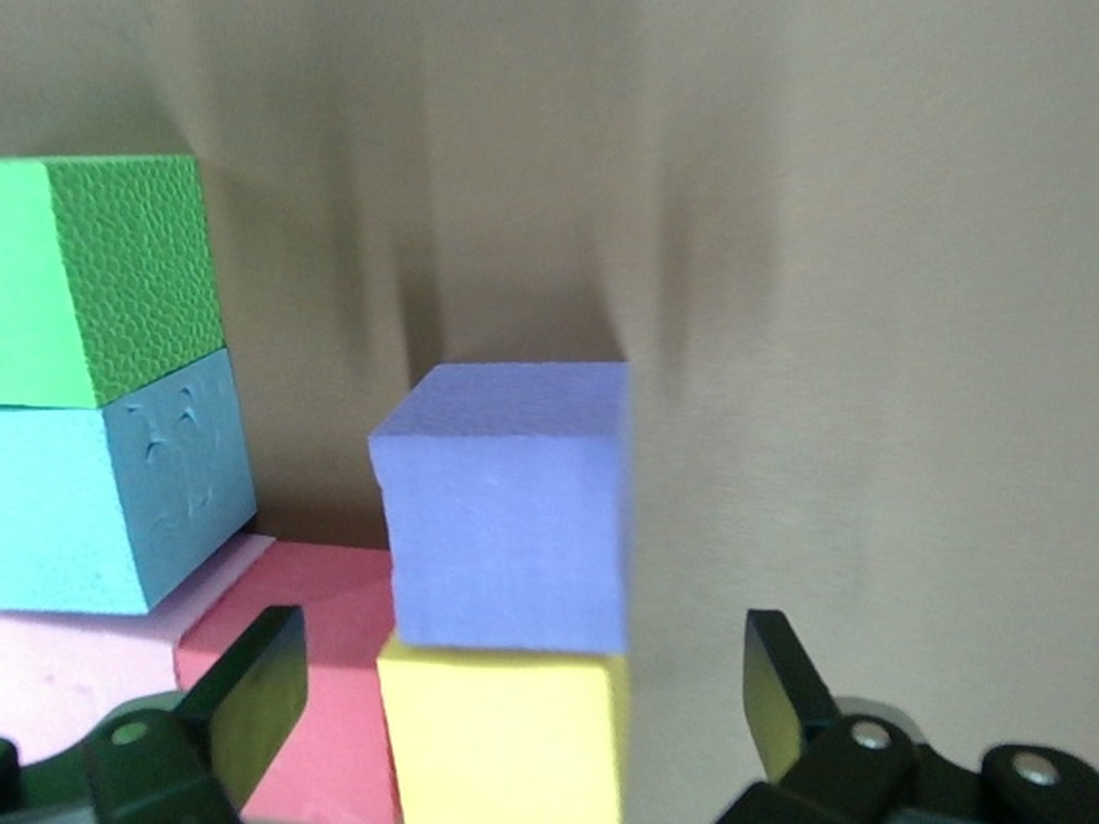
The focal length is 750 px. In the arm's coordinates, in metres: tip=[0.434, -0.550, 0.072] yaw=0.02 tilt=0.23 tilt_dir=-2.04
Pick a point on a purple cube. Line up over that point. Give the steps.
Purple cube: pixel (505, 503)
Where the gripper would land: (538, 599)
Offset right in the picture: about -0.007 m
Offset up in the picture: about 0.025 m
Picture right, in the arm's axes = (cos(yaw), sin(yaw)) = (cos(0.02), sin(0.02)) = (1.000, 0.020)
Picture up, in the arm's axes = (-sin(yaw), cos(yaw)) = (-0.020, 1.000)
Move = offset right * picture right + offset up * picture up = -0.007 * (1.000, 0.020) + 0.025 * (-0.020, 1.000) = (-0.007, 0.025) m
New position = tip + move = (0.434, -0.550) + (-0.007, 0.025) = (0.427, -0.525) m
Distance to move = sqrt((-0.007)^2 + 0.025^2) = 0.026 m
Lined up to begin with (within 0.02 m)? 0.026 >= 0.02, so no
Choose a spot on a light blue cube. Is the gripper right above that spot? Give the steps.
Light blue cube: pixel (95, 476)
Where the gripper would land: (538, 599)
Offset right in the picture: about -0.115 m
Offset up in the picture: about 0.028 m
Picture right, in the arm's axes = (cos(yaw), sin(yaw)) = (cos(0.02), sin(0.02)) = (1.000, 0.020)
Picture up, in the arm's axes = (-sin(yaw), cos(yaw)) = (-0.020, 1.000)
Move = offset right * picture right + offset up * picture up = -0.115 * (1.000, 0.020) + 0.028 * (-0.020, 1.000) = (-0.116, 0.026) m
New position = tip + move = (0.434, -0.550) + (-0.116, 0.026) = (0.318, -0.524) m
Distance to move = sqrt((-0.116)^2 + 0.026^2) = 0.119 m
Lined up (within 0.02 m)? 0.119 >= 0.02, so no
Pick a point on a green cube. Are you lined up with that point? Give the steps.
Green cube: pixel (76, 276)
Where the gripper would land: (538, 599)
Offset right in the picture: about -0.110 m
Offset up in the picture: about 0.079 m
Picture right, in the arm's axes = (cos(yaw), sin(yaw)) = (cos(0.02), sin(0.02)) = (1.000, 0.020)
Picture up, in the arm's axes = (-sin(yaw), cos(yaw)) = (-0.020, 1.000)
Move = offset right * picture right + offset up * picture up = -0.110 * (1.000, 0.020) + 0.079 * (-0.020, 1.000) = (-0.112, 0.077) m
New position = tip + move = (0.434, -0.550) + (-0.112, 0.077) = (0.322, -0.473) m
Distance to move = sqrt((-0.112)^2 + 0.077^2) = 0.136 m
Lined up (within 0.02 m)? 0.136 >= 0.02, so no
